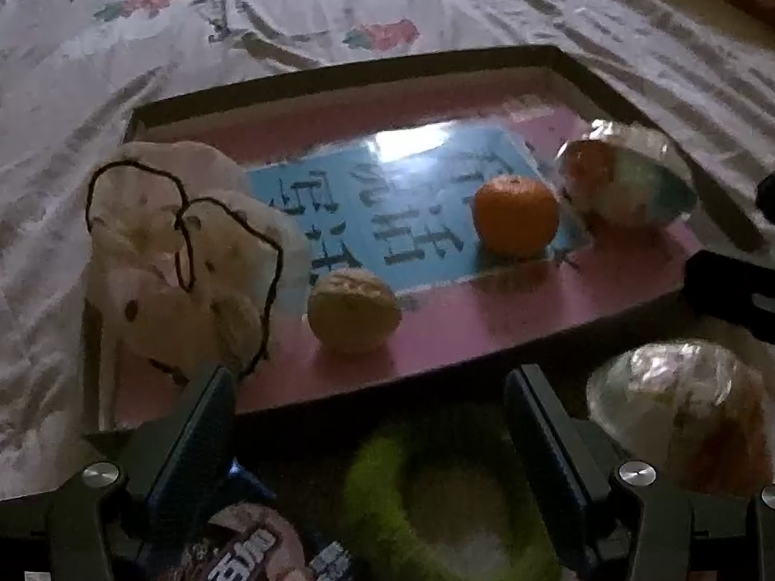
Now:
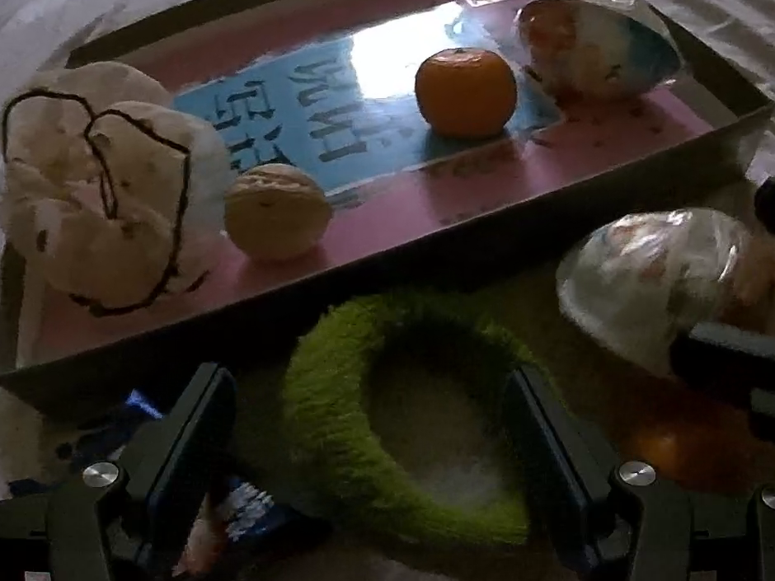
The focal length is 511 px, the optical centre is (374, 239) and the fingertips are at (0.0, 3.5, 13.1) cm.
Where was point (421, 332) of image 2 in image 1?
[473, 439]
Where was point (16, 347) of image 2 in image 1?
[98, 406]
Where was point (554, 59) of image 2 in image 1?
[591, 192]
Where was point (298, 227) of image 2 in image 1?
[373, 329]
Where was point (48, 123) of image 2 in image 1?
[135, 193]
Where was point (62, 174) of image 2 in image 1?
[144, 244]
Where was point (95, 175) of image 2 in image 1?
[176, 250]
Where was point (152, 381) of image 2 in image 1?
[252, 457]
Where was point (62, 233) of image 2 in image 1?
[150, 305]
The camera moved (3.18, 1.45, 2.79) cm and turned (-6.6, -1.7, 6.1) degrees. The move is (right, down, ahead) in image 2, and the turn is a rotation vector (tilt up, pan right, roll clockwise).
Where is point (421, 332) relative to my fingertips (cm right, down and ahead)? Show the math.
Match in image 1: (473, 439)
Lens distortion: too large to triangulate
Estimated depth ≈ 13.7 cm
Right of the camera = (x − centre x) × depth / focal length = (421 − 374) × 13.7 / 511 = 1.3 cm
Down from the camera = (y − centre y) × depth / focal length = (332 − 239) × 13.7 / 511 = 2.5 cm
From the fingertips = (right, down, depth) − fingertips = (1.3, 2.5, 13.7) − (0.0, 3.5, 13.1) = (1.3, -1.0, 0.6) cm
Would closing now pinch that exact spot? maybe
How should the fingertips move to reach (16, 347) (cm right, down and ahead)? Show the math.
Match in image 1: (98, 406)
Lens distortion: too large to triangulate
Estimated depth ≈ 14.0 cm
Right of the camera ≈ -12.2 cm
Down from the camera ≈ 3.7 cm
From the fingertips = (right, down, depth) − fingertips = (-12.2, 3.7, 14.0) − (0.0, 3.5, 13.1) = (-12.2, 0.2, 0.9) cm
Would closing now pinch that exact spot? no
